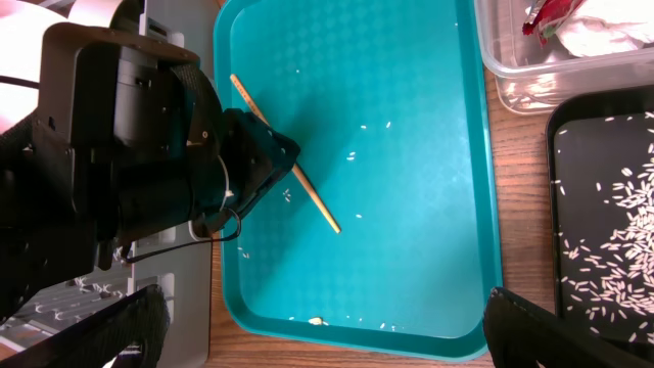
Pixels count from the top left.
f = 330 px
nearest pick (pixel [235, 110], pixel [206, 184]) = pixel [206, 184]
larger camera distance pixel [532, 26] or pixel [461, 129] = pixel [461, 129]
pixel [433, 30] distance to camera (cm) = 31.2
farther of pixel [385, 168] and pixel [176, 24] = pixel [176, 24]
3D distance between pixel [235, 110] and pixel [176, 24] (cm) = 20.1
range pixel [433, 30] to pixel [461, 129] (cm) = 10.0
